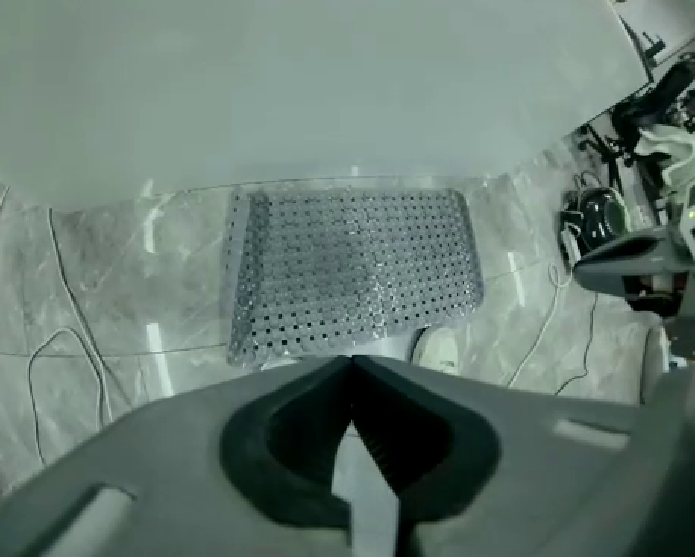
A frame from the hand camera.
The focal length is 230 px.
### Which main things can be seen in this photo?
Perforated mat, gripper jaws, shoe, cables, tiled floor, pale surface

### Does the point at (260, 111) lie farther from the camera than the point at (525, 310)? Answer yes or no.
No.

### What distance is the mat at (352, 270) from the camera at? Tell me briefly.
20.0 inches from the camera.

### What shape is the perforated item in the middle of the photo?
It is roughly rectangular with rounded corners.

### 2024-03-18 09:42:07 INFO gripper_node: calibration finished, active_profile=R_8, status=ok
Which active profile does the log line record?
R_8

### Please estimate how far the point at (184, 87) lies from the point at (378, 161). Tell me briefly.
Straight line: 16.2 inches.

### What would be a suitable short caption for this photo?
Gripper view of a mat with holes

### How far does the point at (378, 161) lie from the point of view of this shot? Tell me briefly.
19.2 inches, roughly.

